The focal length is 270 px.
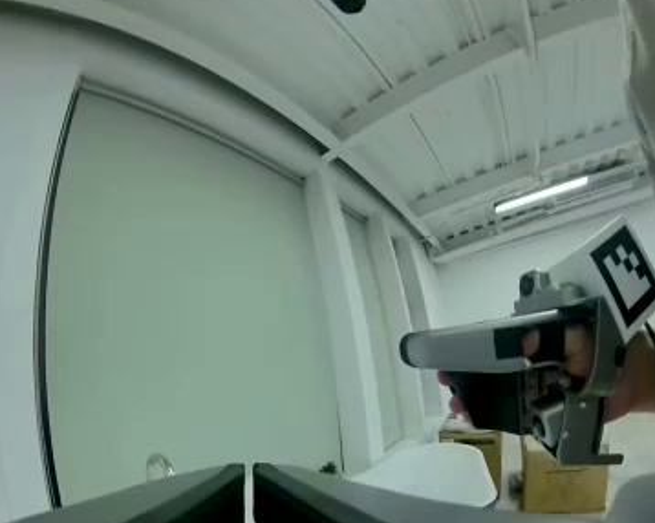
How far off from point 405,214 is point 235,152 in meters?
2.23

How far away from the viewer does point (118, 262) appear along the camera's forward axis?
0.79 meters

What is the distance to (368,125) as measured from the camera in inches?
77.79

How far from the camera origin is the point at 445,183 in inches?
127.75

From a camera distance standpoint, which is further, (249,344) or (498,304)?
(498,304)

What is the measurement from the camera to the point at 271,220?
1.66 metres

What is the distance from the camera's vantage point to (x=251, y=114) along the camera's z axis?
1584mm

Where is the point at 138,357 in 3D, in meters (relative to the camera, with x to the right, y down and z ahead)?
(-0.612, 0.294, 0.719)

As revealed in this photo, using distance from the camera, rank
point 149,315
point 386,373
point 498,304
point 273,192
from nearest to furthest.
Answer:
1. point 149,315
2. point 273,192
3. point 386,373
4. point 498,304

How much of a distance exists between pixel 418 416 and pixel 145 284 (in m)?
2.41

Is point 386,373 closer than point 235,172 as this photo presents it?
No

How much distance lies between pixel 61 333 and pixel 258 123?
1.51 m

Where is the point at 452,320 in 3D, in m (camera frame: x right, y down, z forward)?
(1.982, 0.844, 4.309)

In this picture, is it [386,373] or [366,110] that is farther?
[386,373]

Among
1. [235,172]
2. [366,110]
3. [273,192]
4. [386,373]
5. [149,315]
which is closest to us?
[149,315]

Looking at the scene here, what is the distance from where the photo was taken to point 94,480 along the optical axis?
0.43 metres

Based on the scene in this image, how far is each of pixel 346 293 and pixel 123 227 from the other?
1310 mm

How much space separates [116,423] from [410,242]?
3581 mm

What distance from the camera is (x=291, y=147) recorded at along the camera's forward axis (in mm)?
1826

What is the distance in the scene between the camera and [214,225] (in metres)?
1.26

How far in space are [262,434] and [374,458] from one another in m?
0.85

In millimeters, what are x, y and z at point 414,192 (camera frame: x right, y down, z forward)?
(989, -788, 3311)

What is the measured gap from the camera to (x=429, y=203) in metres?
3.44
